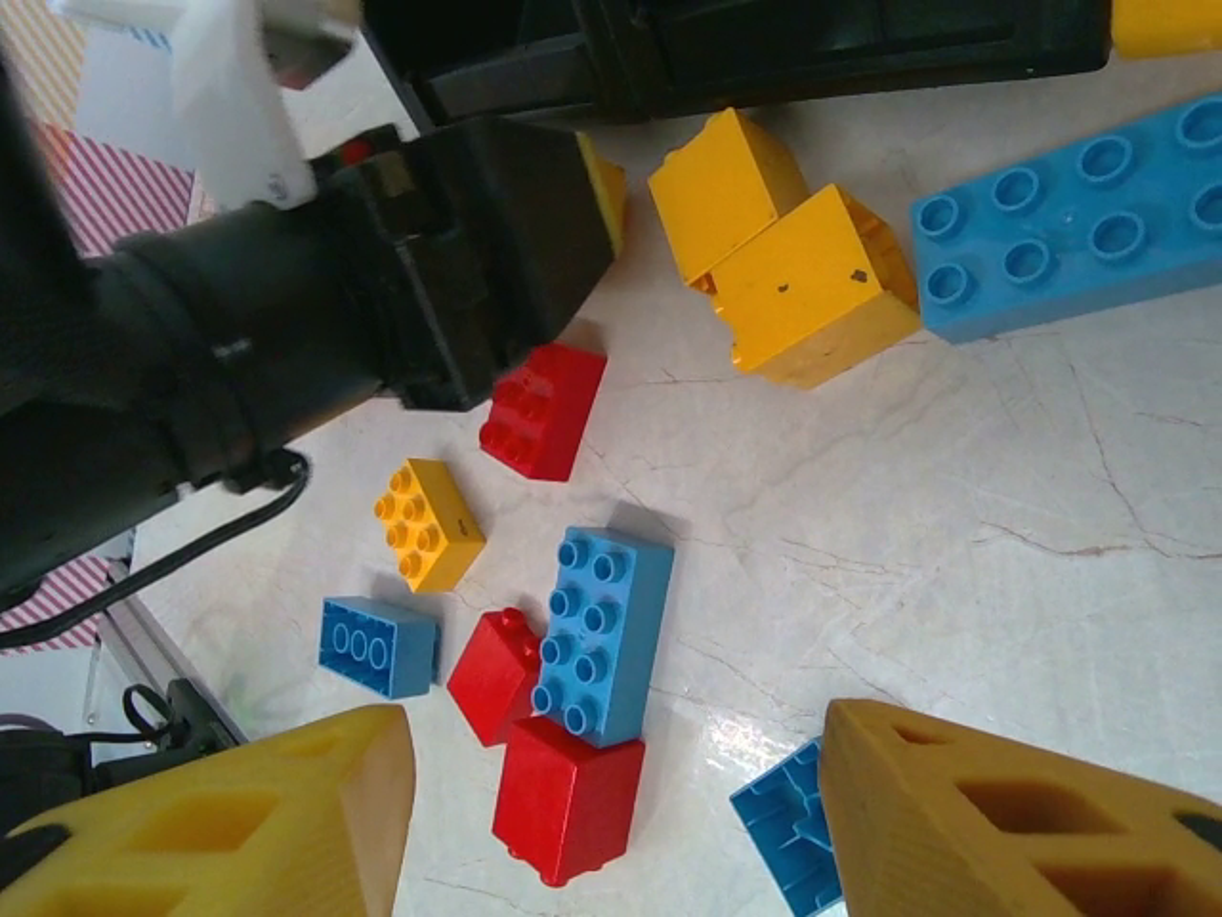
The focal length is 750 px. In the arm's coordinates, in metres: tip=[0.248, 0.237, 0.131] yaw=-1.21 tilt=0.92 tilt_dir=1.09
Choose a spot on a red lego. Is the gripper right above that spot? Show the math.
Red lego: at (566, 801)
Going straight down, the gripper lands at: (945, 666)
Offset right in the picture ≈ -0.102 m
Offset up in the picture ≈ -0.042 m
Picture right, in the arm's axes = (cos(yaw), sin(yaw)) = (cos(-1.21), sin(-1.21)) = (0.353, -0.936)
Picture up, in the arm's axes = (-sin(yaw), cos(yaw)) = (0.936, 0.353)
Move = offset right * picture right + offset up * picture up = -0.102 * (0.353, -0.936) + (-0.042) * (0.936, 0.353) = (-0.075, 0.081) m
Target = tip + move = (0.248, 0.237) + (-0.075, 0.081) = (0.173, 0.318) m
Length of the move = sqrt((-0.075)^2 + 0.081^2) = 0.110 m
Lined up (within 0.02 m)? 0.110 >= 0.02, so no
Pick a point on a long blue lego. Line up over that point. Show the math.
Long blue lego: at (1104, 220)
Going straight down, the gripper lands at: (945, 666)
Offset right in the picture ≈ 0.047 m
Offset up in the picture ≈ 0.089 m
Picture right, in the arm's axes = (cos(yaw), sin(yaw)) = (cos(-1.21), sin(-1.21)) = (0.353, -0.936)
Picture up, in the arm's axes = (-sin(yaw), cos(yaw)) = (0.936, 0.353)
Move = offset right * picture right + offset up * picture up = 0.047 * (0.353, -0.936) + 0.089 * (0.936, 0.353) = (0.100, -0.013) m
Target = tip + move = (0.248, 0.237) + (0.100, -0.013) = (0.348, 0.224) m
Length of the move = sqrt(0.100^2 + (-0.013)^2) = 0.101 m
Lined up to begin with (within 0.02 m)? 0.101 >= 0.02, so no
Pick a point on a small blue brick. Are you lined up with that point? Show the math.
Small blue brick: at (379, 644)
Going straight down, the gripper lands at: (945, 666)
Offset right in the picture ≈ -0.226 m
Offset up in the picture ≈ -0.001 m
Picture right, in the arm's axes = (cos(yaw), sin(yaw)) = (cos(-1.21), sin(-1.21)) = (0.353, -0.936)
Picture up, in the arm's axes = (-sin(yaw), cos(yaw)) = (0.936, 0.353)
Move = offset right * picture right + offset up * picture up = -0.226 * (0.353, -0.936) + (-0.001) * (0.936, 0.353) = (-0.081, 0.211) m
Target = tip + move = (0.248, 0.237) + (-0.081, 0.211) = (0.167, 0.448) m
Length of the move = sqrt((-0.081)^2 + 0.211^2) = 0.226 m
Lined up (within 0.02 m)? 0.226 >= 0.02, so no
